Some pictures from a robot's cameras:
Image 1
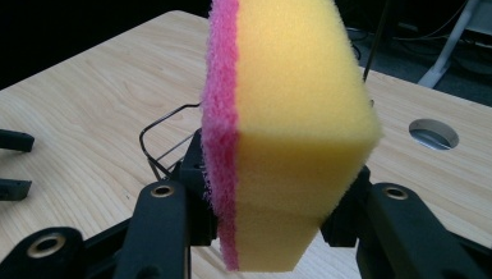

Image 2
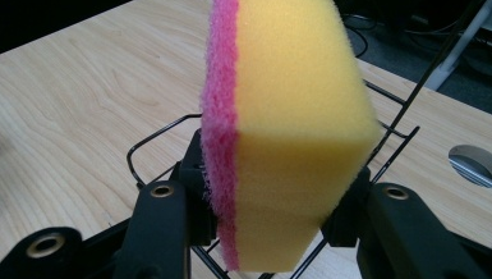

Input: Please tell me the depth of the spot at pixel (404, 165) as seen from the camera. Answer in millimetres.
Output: 268 millimetres.
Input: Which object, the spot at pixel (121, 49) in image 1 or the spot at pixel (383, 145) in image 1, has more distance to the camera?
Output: The spot at pixel (121, 49) in image 1.
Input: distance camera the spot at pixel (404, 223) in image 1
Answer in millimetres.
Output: 62 millimetres.
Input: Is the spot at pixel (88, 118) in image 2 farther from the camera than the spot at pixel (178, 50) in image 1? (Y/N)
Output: N.
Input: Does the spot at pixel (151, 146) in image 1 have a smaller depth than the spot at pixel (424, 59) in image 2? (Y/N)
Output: Y.
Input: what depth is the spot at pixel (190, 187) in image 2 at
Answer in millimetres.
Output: 79 millimetres.
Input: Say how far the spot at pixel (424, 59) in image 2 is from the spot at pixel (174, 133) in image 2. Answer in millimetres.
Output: 1640 millimetres.
